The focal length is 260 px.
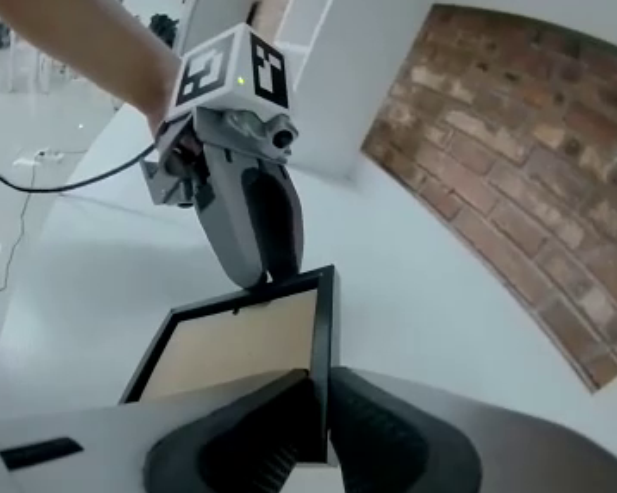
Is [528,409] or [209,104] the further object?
[528,409]

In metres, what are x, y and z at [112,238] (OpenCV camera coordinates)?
(-0.224, -0.008, 0.261)

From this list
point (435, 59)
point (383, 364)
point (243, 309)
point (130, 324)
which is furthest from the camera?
point (435, 59)

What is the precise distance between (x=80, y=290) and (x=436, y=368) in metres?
0.404

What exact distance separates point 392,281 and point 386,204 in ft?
0.779

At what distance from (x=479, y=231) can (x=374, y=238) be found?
222mm

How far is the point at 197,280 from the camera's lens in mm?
268

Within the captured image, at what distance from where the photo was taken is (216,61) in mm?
158

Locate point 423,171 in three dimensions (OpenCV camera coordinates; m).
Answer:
(0.278, -0.182, 0.587)

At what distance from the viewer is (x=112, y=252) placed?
0.815 feet

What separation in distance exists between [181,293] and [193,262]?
47 millimetres

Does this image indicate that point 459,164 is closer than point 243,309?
No

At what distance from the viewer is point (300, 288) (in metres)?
0.153

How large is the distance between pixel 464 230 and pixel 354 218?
0.239 metres

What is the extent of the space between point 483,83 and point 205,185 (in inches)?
23.69

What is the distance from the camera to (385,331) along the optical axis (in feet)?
1.031

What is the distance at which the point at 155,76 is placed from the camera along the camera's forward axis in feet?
0.646

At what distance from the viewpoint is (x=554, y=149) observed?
338mm

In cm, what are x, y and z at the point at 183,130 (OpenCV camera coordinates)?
(-9.0, -8.3, 16.8)

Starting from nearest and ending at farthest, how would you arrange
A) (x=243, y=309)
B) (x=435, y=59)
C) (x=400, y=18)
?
(x=243, y=309) < (x=400, y=18) < (x=435, y=59)

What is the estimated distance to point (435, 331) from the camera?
0.344m

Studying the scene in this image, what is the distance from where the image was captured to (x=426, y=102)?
57.0 cm

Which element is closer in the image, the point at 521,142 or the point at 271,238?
the point at 271,238
